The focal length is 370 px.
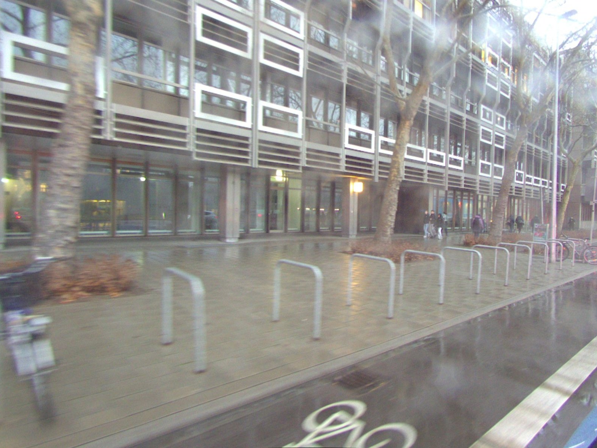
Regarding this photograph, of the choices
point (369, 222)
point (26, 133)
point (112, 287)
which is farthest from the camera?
point (369, 222)

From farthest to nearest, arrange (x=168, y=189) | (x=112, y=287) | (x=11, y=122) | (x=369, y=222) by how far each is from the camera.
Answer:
(x=369, y=222), (x=168, y=189), (x=11, y=122), (x=112, y=287)

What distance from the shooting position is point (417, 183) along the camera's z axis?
24.0m

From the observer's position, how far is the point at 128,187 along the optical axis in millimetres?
25439

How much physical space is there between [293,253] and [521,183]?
29058 millimetres

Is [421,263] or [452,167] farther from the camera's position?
[452,167]

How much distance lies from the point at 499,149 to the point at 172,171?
28.1 m

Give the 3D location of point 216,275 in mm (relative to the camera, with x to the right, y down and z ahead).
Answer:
(-1771, 1074, 8145)

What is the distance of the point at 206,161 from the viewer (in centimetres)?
1566

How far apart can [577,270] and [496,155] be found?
2529cm

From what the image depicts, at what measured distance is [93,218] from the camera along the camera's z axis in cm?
3010

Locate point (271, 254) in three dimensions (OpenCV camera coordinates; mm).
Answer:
(-826, 936, 11705)

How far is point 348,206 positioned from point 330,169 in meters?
2.71

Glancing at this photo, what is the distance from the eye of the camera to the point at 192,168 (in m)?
17.1

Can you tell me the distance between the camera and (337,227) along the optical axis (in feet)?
77.3

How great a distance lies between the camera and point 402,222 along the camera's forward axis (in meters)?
26.1

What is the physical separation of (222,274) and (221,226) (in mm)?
7249

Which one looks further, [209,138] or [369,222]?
[369,222]

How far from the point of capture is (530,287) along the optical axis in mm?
7979

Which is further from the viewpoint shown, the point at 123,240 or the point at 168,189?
the point at 168,189

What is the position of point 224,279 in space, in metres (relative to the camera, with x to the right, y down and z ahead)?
(-1.52, 1.10, 7.68)

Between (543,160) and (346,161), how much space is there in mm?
29736

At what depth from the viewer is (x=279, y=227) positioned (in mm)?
23176
